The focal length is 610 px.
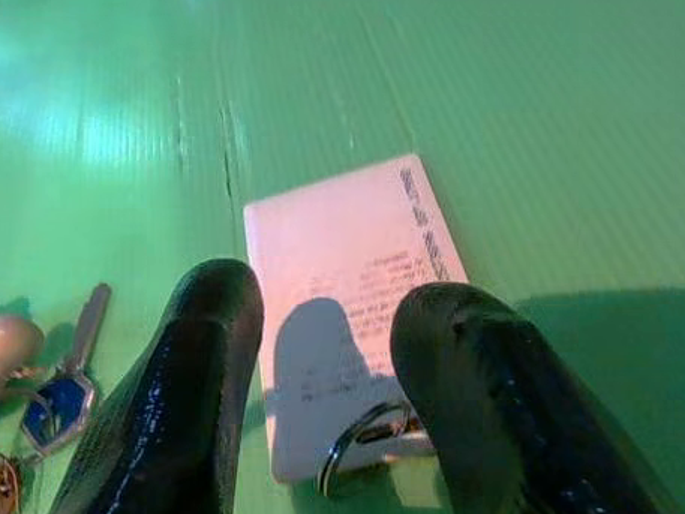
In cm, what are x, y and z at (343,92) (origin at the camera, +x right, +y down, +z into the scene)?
(0.0, -5.0, 18.4)

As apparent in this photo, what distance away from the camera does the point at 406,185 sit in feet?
0.501

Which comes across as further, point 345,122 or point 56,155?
point 56,155

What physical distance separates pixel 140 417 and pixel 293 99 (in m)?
0.143

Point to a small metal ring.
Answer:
(369, 438)

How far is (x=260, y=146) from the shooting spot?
0.182 metres

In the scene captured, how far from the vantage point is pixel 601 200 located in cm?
14.0

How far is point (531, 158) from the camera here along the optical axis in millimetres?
151

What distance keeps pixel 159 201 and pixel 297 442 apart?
0.307 ft

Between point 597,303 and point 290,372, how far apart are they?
0.216 ft

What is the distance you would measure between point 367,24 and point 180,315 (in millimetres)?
146

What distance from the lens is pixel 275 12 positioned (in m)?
0.218

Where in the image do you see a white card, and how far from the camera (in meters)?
[349,259], 0.145 meters

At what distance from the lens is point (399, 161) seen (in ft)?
0.519

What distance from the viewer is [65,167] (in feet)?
0.679

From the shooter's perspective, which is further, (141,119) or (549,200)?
(141,119)

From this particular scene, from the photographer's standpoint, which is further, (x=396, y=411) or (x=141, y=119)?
(x=141, y=119)

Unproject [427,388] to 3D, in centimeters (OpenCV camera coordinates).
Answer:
(1.4, 2.2, 10.3)

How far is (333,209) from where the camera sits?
155mm
